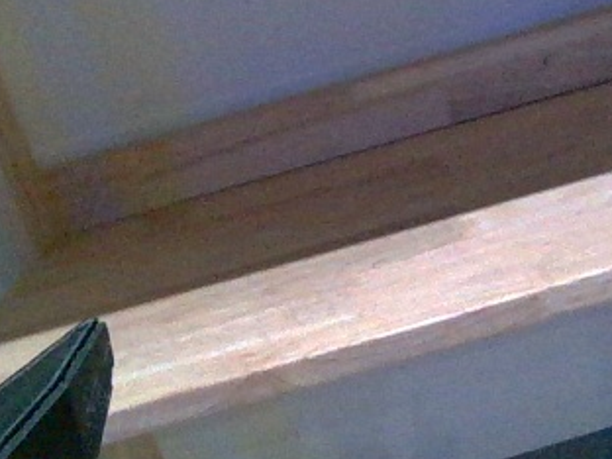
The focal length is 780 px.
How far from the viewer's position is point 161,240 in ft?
1.947

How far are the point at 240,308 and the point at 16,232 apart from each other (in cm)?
25.5

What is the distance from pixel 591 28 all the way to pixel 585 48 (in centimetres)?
1.6

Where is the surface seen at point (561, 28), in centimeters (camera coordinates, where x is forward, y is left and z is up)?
(61.8, -21.0, 16.5)

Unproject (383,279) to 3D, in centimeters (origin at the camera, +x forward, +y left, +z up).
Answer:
(43.6, -4.4, -2.7)

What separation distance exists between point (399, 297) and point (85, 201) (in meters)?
0.343

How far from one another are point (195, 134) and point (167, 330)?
226 millimetres

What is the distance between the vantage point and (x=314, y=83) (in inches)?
25.70

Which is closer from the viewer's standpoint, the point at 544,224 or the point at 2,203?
the point at 544,224

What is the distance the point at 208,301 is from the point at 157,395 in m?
0.094

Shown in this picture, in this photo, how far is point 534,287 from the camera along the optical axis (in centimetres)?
37.7

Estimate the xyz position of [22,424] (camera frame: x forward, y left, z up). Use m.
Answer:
(0.082, 0.028, -0.020)

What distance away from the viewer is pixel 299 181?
0.624m

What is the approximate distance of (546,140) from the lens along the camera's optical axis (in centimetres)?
55.6

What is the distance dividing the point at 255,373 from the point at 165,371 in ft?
0.180

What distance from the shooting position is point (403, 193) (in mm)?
545

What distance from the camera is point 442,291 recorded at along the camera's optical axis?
1.319ft

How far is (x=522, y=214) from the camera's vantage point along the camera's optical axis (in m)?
0.460

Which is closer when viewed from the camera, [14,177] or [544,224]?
[544,224]

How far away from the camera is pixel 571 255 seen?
0.395m
